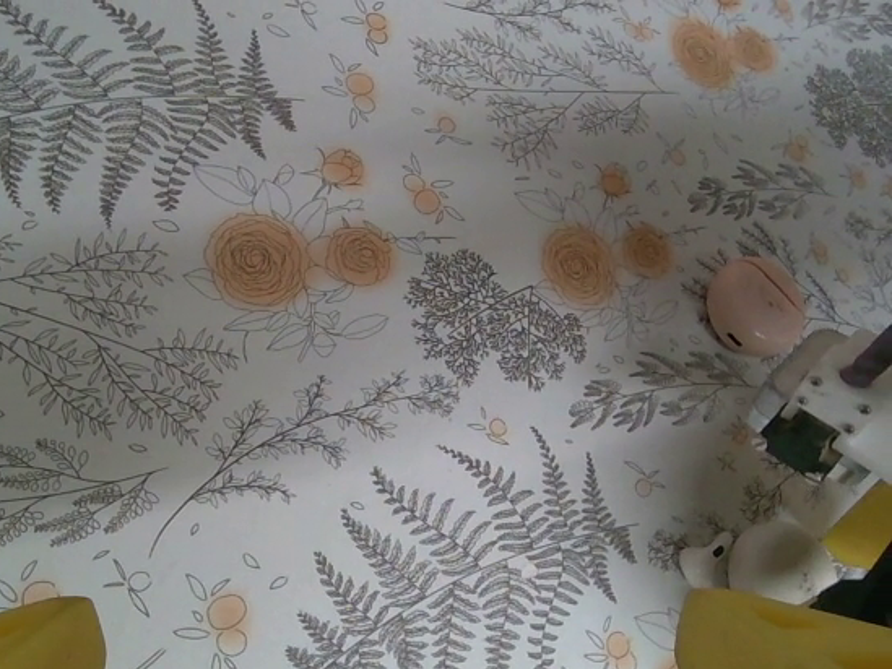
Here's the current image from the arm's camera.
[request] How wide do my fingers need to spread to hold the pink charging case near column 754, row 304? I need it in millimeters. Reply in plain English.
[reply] The real-world width of the pink charging case near column 754, row 304 is close to 47 mm.
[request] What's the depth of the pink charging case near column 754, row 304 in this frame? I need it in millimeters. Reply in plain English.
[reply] The pink charging case near column 754, row 304 appears at a camera distance of 293 mm.
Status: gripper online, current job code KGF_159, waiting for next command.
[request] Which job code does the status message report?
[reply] KGF_159
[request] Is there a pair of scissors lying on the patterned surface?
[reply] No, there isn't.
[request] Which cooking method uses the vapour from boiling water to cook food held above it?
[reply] Steaming
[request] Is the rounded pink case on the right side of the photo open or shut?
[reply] The pink case is shut.
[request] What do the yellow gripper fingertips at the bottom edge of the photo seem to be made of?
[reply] They seem to be made of plastic or rubber.
